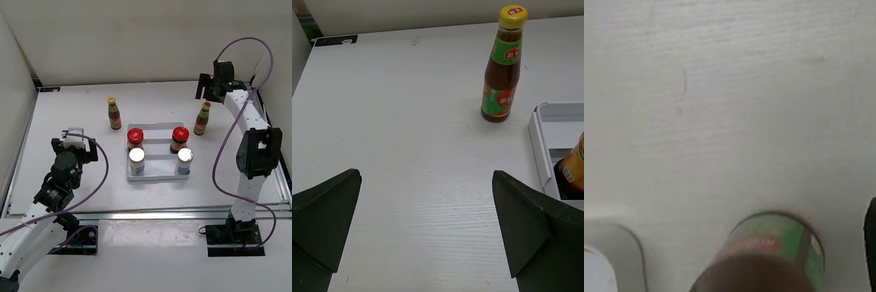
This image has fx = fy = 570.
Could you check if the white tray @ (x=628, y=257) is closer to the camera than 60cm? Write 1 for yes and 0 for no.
1

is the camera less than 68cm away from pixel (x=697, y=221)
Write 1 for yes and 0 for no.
1

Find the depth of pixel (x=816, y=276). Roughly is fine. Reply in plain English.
From the look of it, pixel (x=816, y=276) is 26cm from the camera.

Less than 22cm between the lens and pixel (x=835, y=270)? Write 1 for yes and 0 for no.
0

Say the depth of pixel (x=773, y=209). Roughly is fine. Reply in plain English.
The distance from the camera to pixel (x=773, y=209) is 31cm.

